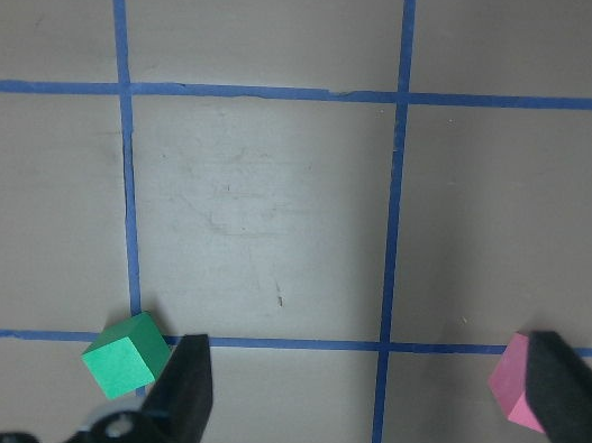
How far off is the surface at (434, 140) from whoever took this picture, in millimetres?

457 millimeters

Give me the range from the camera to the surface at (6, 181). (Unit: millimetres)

488 millimeters

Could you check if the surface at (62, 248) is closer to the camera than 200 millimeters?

no

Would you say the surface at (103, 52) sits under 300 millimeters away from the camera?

no

